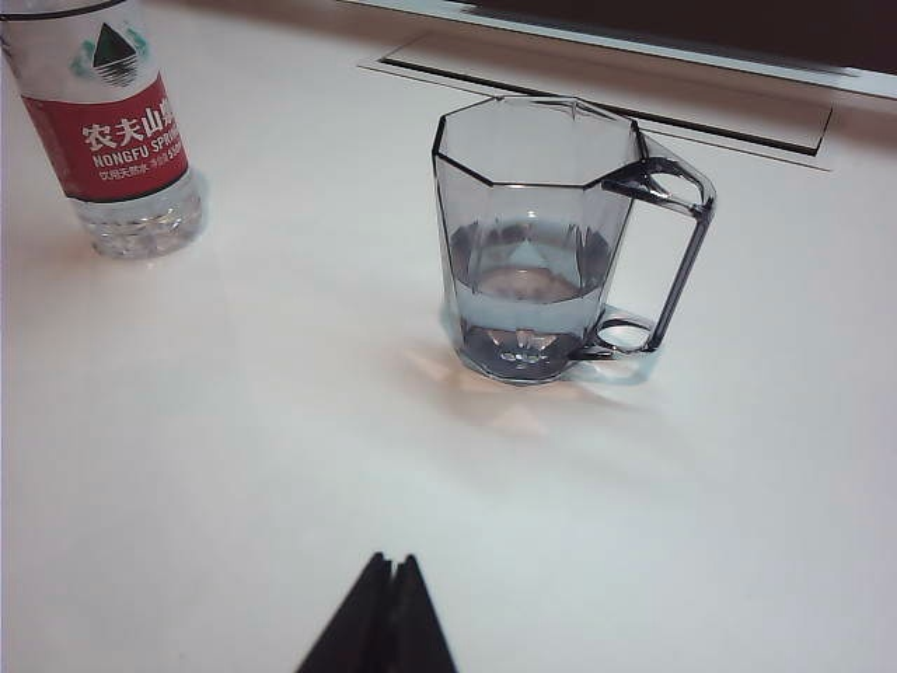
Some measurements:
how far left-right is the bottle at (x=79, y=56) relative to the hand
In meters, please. left: 0.165m
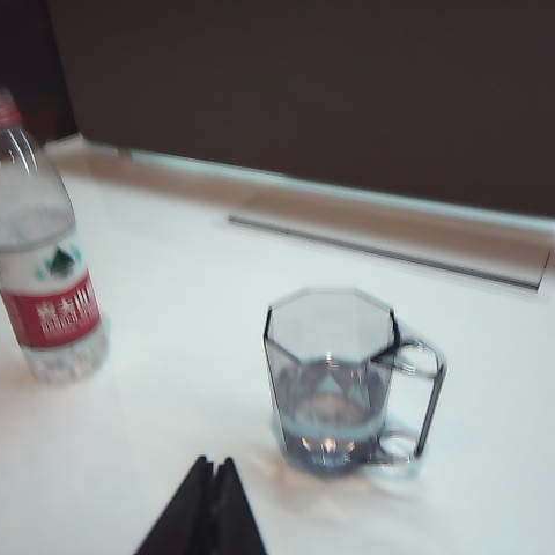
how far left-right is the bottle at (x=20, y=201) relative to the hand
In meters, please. left: 0.161m
